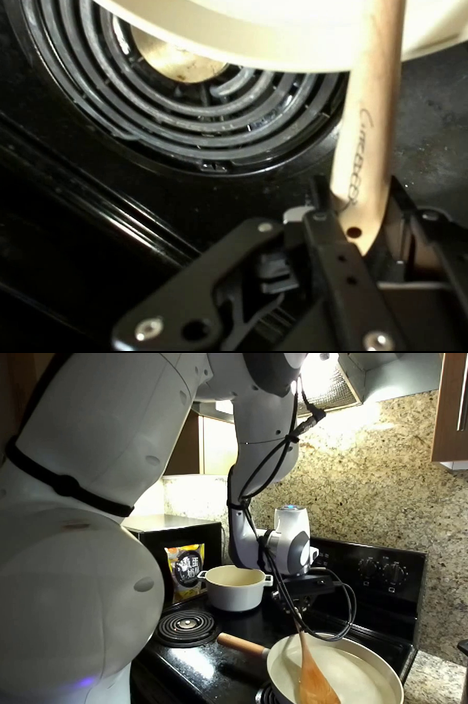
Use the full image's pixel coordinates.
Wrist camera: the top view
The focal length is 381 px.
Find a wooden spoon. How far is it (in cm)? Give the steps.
Location: (370, 132)
Edges: (344, 112), (394, 117)
Apparent size = √((394 - 344)² + (117 - 112)²) = 50 px
Real size ≈ 1.9 cm
Depth = focal length × real size / apparent size = 381 × 1.9 / 50 = 14.5 cm
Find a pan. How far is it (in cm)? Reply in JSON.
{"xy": [264, 50], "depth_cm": 16.8}
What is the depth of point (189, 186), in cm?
30.6
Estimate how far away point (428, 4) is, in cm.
15.8
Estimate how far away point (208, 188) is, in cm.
30.3
